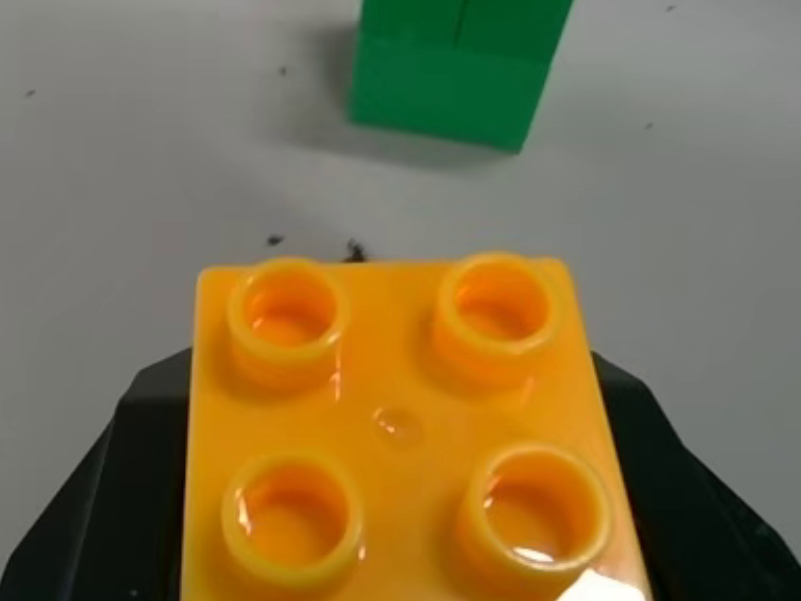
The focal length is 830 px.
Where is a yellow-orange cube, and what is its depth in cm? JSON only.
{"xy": [414, 551], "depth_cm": 6.1}
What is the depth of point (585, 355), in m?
0.071
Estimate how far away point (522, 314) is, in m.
0.073
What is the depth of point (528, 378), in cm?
6.9
